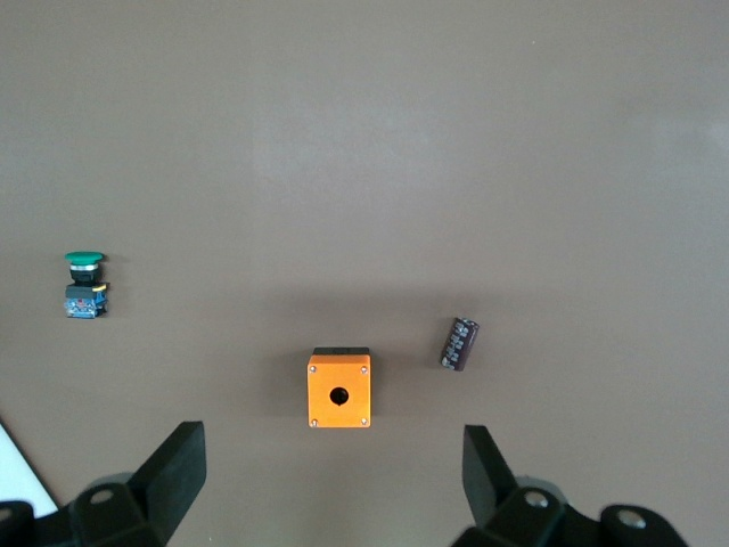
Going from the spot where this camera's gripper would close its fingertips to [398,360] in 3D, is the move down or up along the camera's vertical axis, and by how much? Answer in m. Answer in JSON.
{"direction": "down", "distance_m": 0.050}

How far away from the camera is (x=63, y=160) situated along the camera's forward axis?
527mm

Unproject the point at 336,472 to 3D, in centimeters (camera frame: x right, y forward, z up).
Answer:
(-4.2, 59.2, -26.6)

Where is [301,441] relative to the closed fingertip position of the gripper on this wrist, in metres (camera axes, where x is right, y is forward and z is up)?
(-0.077, 0.421, -0.161)

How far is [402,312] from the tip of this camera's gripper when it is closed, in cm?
39.8

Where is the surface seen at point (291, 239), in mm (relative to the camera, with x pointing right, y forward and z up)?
(-94, 543, 43)

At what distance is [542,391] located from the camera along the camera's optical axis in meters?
0.575

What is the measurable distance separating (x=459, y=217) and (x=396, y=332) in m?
0.163

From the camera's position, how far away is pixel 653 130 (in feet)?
1.716

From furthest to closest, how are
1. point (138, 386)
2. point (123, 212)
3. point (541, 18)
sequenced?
1. point (138, 386)
2. point (123, 212)
3. point (541, 18)

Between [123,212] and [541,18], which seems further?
[123,212]

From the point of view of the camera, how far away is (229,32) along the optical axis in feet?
1.654

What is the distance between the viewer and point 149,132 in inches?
20.54

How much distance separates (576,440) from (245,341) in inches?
18.02

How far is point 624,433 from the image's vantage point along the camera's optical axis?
1.917 ft

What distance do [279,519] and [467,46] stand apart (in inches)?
25.72

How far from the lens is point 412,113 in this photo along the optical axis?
0.519 metres

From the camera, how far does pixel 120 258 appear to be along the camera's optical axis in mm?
546

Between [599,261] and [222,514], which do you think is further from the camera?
[222,514]

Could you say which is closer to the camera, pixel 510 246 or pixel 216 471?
pixel 510 246

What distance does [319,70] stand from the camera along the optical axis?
511 millimetres

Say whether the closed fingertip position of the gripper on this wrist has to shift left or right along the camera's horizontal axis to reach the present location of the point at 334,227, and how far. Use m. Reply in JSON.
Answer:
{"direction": "left", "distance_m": 0.030}

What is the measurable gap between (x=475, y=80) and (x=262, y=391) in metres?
0.466

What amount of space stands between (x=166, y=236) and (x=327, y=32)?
30.9 cm

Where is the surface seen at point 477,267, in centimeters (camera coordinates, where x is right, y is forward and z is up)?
(13.7, 54.8, 1.0)

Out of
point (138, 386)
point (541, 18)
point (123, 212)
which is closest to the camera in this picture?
point (541, 18)

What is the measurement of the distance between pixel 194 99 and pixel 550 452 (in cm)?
63.8
